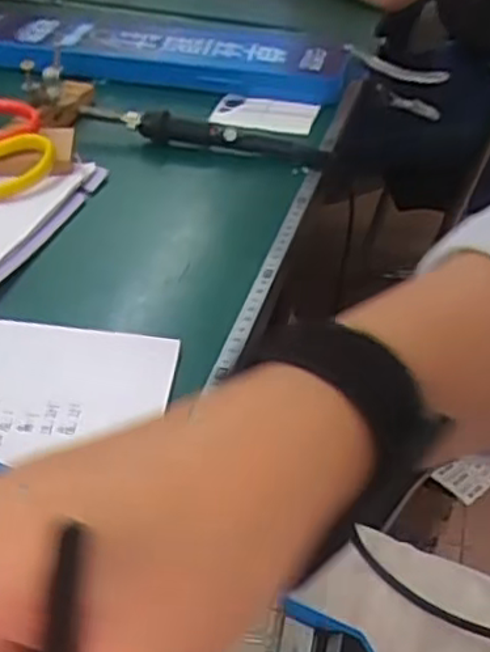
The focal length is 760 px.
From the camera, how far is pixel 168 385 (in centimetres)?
39.0

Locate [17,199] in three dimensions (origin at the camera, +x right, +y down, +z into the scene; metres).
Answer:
(-0.159, -0.086, 0.540)

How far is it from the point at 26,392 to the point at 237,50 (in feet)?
1.63

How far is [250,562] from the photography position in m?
0.16

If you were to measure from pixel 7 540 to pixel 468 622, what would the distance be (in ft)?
0.95

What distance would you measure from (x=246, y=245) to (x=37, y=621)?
408 millimetres

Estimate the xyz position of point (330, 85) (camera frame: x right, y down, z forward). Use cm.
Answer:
(7.1, -20.2, 71.6)

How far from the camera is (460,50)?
3.747ft

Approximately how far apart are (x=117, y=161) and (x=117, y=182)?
48 millimetres

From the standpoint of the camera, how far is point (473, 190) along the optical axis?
1.15 metres

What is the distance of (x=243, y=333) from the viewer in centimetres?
43.9

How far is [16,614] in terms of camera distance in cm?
14.5

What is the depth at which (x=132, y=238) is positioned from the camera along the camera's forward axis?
519 millimetres

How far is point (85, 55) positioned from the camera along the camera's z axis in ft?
2.47

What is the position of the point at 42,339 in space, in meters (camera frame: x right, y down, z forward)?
(-0.111, 0.008, 0.413)

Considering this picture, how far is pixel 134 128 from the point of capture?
0.64 m

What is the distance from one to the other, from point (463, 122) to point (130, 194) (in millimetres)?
615
